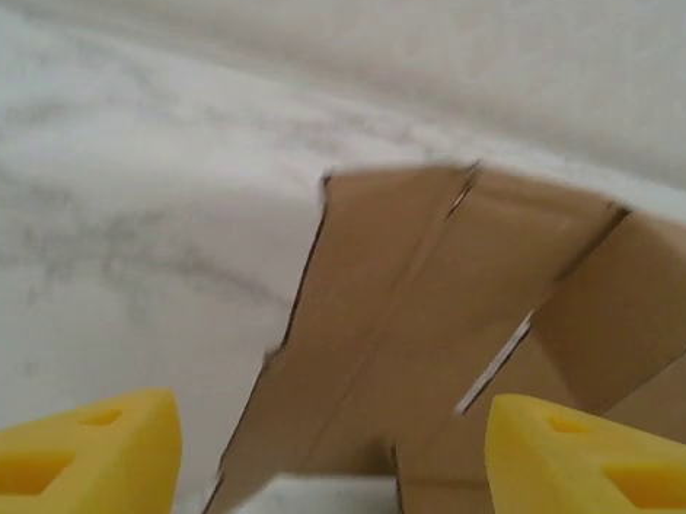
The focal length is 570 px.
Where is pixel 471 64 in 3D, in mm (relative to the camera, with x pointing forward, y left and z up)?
(500, -113, 169)

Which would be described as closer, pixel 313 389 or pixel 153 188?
pixel 313 389

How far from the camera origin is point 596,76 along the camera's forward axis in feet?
1.705

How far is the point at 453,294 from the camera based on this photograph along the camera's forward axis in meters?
0.177

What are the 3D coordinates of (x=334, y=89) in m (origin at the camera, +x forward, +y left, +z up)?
(0.481, 0.007, 0.142)

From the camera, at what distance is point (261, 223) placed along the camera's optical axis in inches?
13.57

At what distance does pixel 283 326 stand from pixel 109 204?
0.118 meters

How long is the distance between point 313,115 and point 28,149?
0.206 metres

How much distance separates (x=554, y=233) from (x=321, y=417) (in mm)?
103

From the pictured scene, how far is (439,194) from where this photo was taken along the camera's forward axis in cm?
14.8

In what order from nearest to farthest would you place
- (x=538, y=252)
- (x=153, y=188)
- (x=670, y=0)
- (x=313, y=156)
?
1. (x=538, y=252)
2. (x=153, y=188)
3. (x=313, y=156)
4. (x=670, y=0)

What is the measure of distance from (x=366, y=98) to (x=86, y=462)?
17.96 inches

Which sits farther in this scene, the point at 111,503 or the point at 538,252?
the point at 538,252

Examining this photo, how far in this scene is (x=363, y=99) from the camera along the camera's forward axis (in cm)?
48.7

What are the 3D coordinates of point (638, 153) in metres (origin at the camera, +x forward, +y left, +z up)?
(0.597, -0.309, 0.108)

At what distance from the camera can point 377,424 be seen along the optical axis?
0.223 meters

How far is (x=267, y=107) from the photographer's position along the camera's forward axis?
426mm

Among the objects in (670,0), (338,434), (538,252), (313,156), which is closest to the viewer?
(538,252)

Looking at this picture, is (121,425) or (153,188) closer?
(121,425)

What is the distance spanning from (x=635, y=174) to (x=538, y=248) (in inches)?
19.43

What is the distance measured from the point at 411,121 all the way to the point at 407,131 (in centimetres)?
2.0

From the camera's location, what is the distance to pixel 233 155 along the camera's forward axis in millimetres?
376

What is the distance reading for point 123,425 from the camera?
7.6 cm
